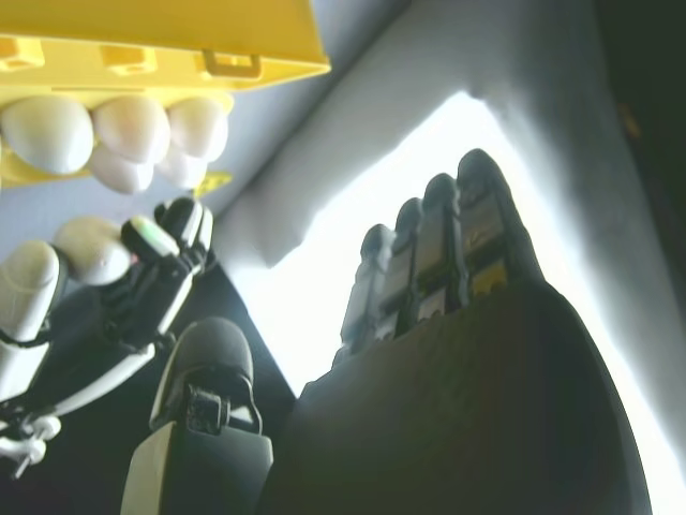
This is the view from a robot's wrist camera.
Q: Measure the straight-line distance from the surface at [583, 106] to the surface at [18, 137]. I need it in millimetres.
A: Somewhere around 346 millimetres.
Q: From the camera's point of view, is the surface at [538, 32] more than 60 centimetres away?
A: no
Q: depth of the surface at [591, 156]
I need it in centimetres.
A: Roughly 26.3 centimetres.
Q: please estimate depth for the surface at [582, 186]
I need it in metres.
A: I'd say 0.260 metres.
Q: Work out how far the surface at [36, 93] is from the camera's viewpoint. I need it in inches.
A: I'd say 6.2 inches.
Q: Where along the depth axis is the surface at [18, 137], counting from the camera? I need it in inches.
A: Somewhere near 6.2 inches.
